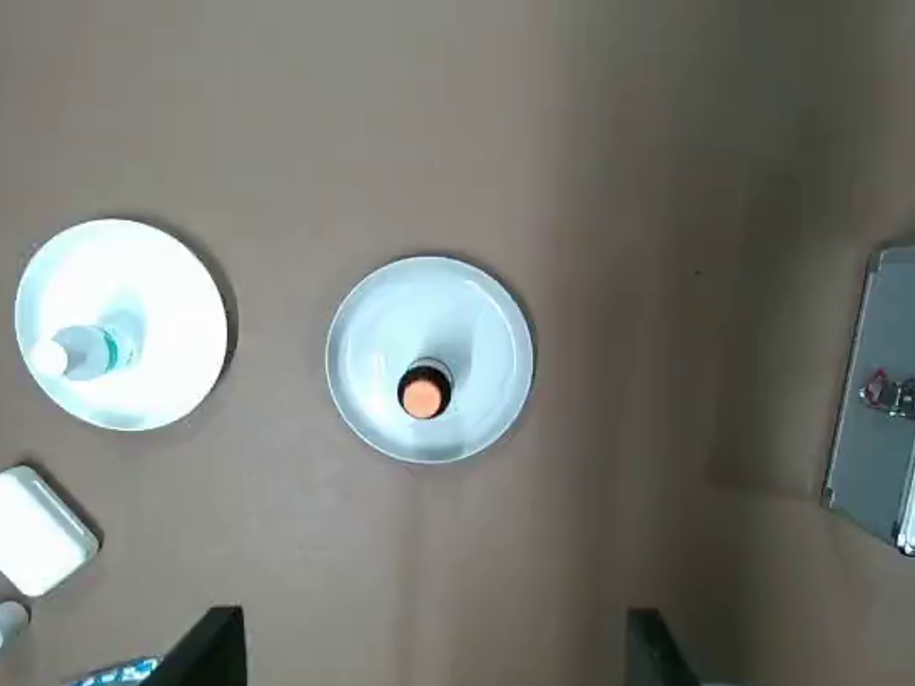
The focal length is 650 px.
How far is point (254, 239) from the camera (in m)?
0.570
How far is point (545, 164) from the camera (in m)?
0.567
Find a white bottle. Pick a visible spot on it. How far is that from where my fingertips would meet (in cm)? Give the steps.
Where the fingertips would meet: at (439, 620), depth: about 15.6 cm
White bottle: at (82, 351), depth: about 51.1 cm
Ahead = object depth - fingertip depth = 51.1 - 15.6 = 35.5 cm
Right of the fingertips: about -30.3 cm
Down from the fingertips: about -9.7 cm
Straight-line distance = sqrt(ahead^2 + right^2 + down^2) = sqrt(35.5^2 + (-30.3)^2 + (-9.7)^2) = 47.7 cm
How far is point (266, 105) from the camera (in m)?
0.551
